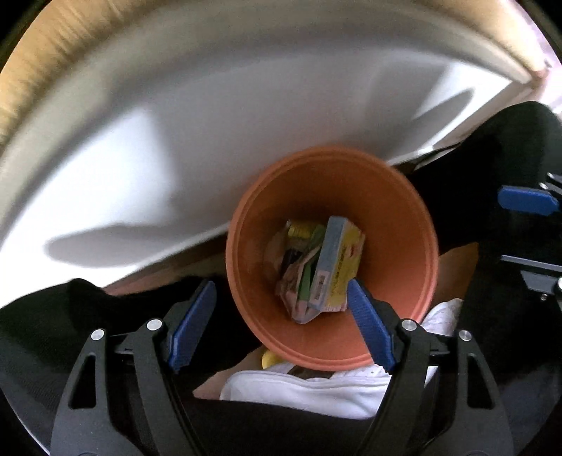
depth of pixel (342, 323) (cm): 28.8
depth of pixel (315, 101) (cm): 14.2
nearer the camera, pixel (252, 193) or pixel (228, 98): pixel (228, 98)
